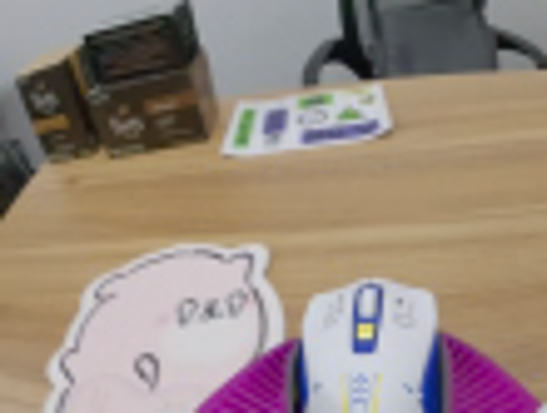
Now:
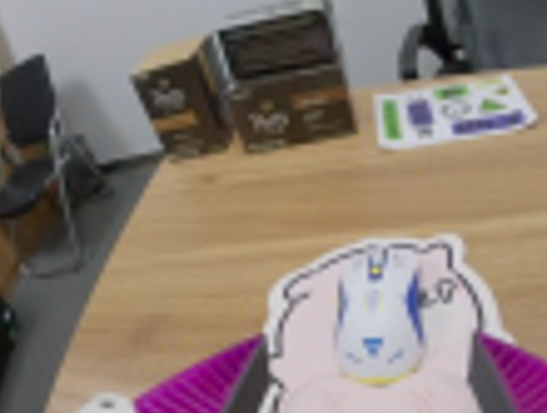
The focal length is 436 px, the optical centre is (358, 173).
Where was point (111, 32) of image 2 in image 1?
[48, 37]
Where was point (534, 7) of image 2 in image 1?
[450, 22]
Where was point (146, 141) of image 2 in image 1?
hidden
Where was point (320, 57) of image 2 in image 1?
[170, 62]
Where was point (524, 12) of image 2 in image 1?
[438, 27]
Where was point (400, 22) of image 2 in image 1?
[325, 37]
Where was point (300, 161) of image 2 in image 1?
[151, 167]
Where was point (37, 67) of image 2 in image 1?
out of view
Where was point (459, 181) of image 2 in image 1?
[289, 191]
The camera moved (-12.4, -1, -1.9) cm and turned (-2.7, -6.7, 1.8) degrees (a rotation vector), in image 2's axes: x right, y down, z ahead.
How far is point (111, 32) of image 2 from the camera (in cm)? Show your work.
In image 1: (48, 37)
Lens distortion: too large to triangulate
Depth by eye ≈ 169.7 cm
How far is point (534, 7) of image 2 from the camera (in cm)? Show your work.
In image 1: (450, 22)
Lens distortion: too large to triangulate
Depth by eye ≈ 105.6 cm
